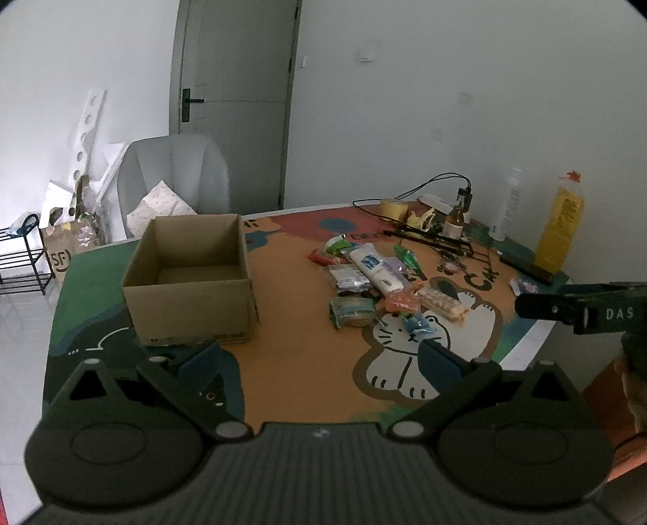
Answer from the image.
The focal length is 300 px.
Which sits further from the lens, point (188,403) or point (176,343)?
That's point (176,343).
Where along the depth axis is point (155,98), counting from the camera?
About 150.1 cm from the camera.
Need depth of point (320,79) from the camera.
The depth is 164.3 cm.
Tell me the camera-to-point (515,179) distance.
That's 72.4 cm.
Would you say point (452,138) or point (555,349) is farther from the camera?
That's point (452,138).
